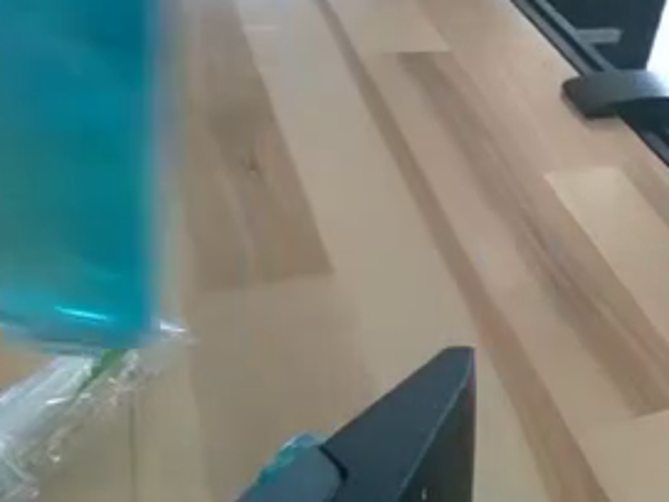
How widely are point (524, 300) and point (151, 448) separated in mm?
110

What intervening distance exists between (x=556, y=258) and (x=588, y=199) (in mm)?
39

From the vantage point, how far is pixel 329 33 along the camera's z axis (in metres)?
0.37

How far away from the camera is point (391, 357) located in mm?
220

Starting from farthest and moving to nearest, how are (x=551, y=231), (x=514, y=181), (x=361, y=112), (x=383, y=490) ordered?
1. (x=361, y=112)
2. (x=514, y=181)
3. (x=551, y=231)
4. (x=383, y=490)

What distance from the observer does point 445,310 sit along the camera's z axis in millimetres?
234

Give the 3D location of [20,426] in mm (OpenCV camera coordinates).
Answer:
(-62, 36, 183)

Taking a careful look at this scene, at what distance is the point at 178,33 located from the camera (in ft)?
1.20

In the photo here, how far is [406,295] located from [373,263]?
0.02 metres

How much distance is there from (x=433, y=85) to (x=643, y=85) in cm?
9.1

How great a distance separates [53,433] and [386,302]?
0.293 feet

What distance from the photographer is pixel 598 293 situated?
0.788 feet

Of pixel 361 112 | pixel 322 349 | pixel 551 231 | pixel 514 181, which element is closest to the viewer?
pixel 322 349

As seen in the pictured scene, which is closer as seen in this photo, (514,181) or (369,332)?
(369,332)

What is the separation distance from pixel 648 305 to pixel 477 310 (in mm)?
55

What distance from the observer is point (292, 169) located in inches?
11.31

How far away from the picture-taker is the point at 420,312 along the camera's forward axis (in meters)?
0.23

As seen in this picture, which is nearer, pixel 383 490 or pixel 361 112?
pixel 383 490

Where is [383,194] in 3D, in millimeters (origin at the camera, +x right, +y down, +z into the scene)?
(18, -19, 277)

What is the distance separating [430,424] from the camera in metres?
0.08

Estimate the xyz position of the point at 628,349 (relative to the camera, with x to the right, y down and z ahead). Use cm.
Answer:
(8.5, 2.9, 22.2)

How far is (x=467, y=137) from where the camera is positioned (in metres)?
0.31
